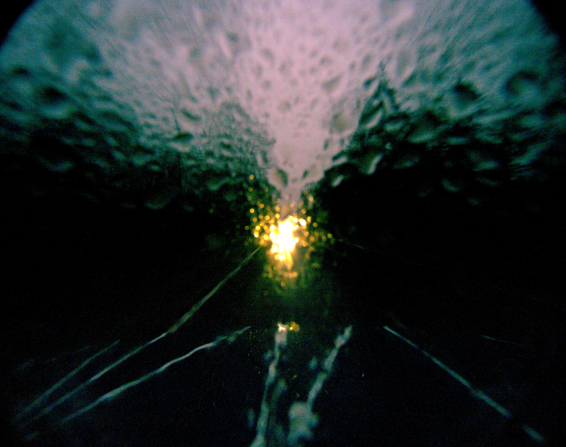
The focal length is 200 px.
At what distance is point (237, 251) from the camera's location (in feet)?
43.9

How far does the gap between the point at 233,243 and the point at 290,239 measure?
18.7 ft

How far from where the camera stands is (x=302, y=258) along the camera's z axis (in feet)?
31.0

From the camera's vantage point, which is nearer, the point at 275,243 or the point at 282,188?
the point at 275,243

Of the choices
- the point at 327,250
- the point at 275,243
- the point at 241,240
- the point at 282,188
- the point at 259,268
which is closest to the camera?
the point at 259,268

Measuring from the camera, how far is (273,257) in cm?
1000

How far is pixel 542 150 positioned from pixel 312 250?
18.3m

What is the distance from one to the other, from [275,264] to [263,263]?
586mm

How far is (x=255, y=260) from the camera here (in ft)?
29.9

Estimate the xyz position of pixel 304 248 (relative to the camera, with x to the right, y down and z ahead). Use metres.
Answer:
(1.37, 1.50, 13.11)

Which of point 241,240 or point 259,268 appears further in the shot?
point 241,240

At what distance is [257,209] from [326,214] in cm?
2189

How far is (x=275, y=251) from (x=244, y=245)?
5556 mm

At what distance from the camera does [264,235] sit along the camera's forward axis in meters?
30.3

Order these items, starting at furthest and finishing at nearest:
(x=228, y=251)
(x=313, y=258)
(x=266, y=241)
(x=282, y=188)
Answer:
(x=282, y=188) > (x=266, y=241) > (x=228, y=251) > (x=313, y=258)

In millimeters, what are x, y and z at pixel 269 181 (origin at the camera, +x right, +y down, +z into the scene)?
(-3004, -8945, 40028)

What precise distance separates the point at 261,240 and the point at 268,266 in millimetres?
13868

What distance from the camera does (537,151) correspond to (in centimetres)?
1302

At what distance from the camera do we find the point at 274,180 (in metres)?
41.6

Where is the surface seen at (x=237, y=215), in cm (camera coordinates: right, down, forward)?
(-964, -213, 4104)

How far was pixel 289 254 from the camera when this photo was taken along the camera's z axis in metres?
10.8

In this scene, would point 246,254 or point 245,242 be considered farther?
point 245,242

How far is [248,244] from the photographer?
17.1 meters
